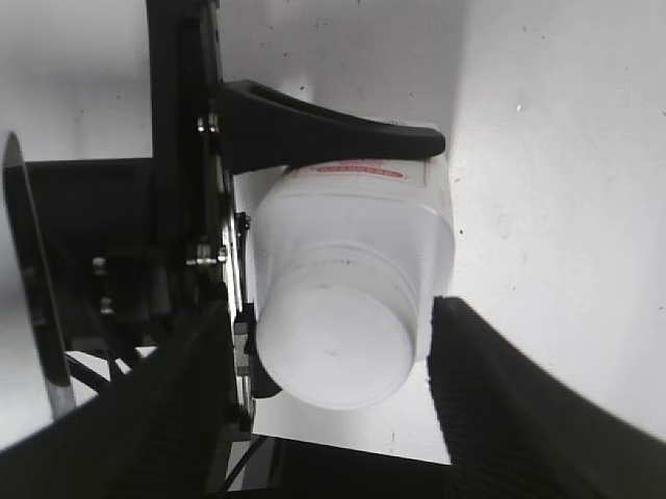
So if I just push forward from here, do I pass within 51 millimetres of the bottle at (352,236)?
Yes
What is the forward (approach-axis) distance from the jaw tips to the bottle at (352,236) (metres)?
0.014 metres
